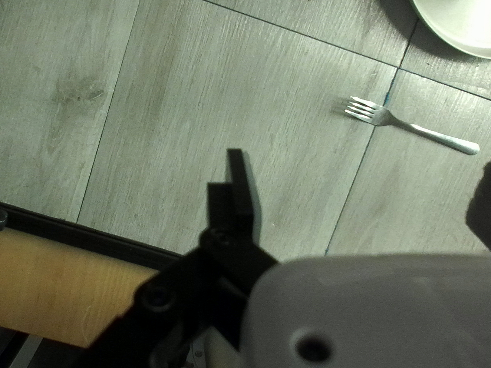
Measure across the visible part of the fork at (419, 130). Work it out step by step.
Real span ≈ 17.2 cm
Opposite edges: (349, 104), (477, 152)
Span in the image = sqrt((477 - 349)^2 + (152 - 104)^2) = 137 px
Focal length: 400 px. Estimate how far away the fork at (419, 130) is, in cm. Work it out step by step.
Depth = focal length * real span / span in the image = 400 * 17.2 / 137 = 50.2 cm
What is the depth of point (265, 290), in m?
0.077
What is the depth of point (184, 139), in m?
0.471
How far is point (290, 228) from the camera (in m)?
0.496
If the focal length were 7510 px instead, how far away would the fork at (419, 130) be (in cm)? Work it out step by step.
Depth = focal length * real span / span in the image = 7510 * 17.2 / 137 = 942.9 cm
